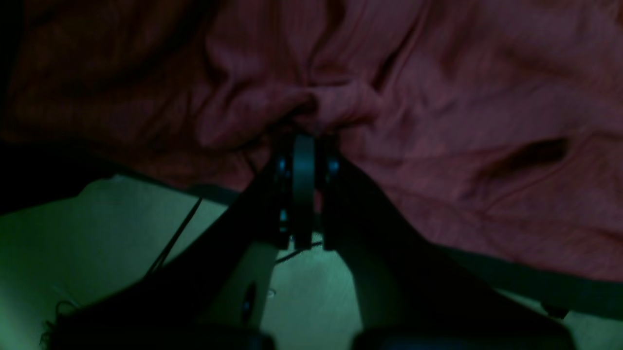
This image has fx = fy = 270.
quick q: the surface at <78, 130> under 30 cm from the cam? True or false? True
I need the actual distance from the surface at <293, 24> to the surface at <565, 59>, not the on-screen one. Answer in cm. 12.7
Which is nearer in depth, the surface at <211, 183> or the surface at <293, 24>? surface at <293, 24>
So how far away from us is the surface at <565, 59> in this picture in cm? 12.1
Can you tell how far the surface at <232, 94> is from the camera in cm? 14.5
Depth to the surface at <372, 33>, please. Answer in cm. 12.6
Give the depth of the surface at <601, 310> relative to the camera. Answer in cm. 16.6
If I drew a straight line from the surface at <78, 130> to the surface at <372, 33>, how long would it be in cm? 17.2
